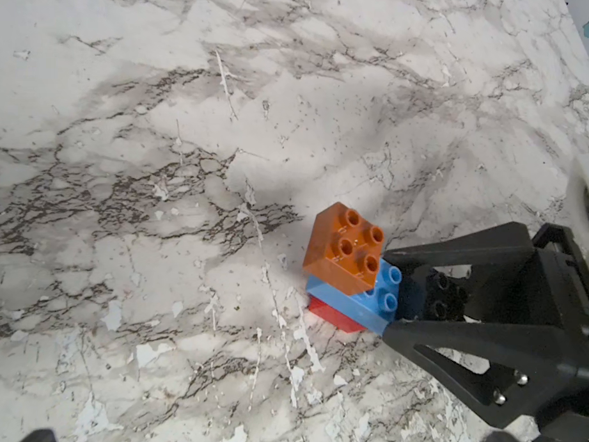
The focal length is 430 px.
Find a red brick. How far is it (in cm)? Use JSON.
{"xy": [335, 315], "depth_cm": 25.2}
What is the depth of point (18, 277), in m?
0.192
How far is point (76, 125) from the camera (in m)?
0.225
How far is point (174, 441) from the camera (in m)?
0.203
